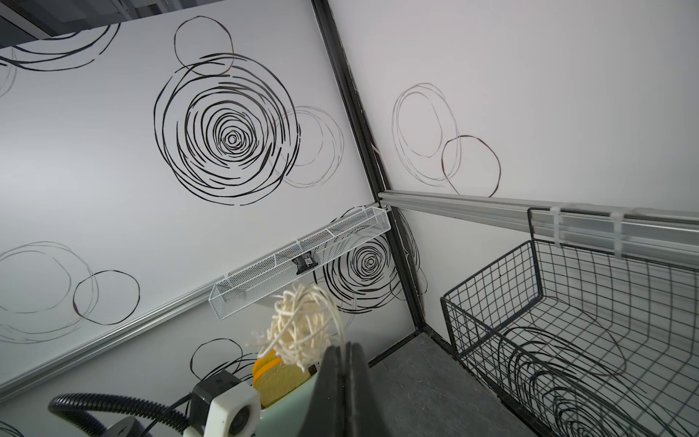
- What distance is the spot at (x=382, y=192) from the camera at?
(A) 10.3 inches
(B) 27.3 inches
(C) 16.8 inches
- B
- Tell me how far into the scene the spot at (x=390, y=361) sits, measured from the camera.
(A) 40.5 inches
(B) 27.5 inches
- B
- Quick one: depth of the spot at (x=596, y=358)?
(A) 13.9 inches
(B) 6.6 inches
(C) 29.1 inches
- A
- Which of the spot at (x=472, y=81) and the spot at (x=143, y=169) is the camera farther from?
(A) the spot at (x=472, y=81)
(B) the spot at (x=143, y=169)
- B
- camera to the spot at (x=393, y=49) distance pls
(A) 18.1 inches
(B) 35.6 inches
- A
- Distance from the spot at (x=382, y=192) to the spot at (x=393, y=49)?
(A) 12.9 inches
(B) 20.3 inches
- A
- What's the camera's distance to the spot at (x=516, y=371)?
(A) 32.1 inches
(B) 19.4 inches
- B
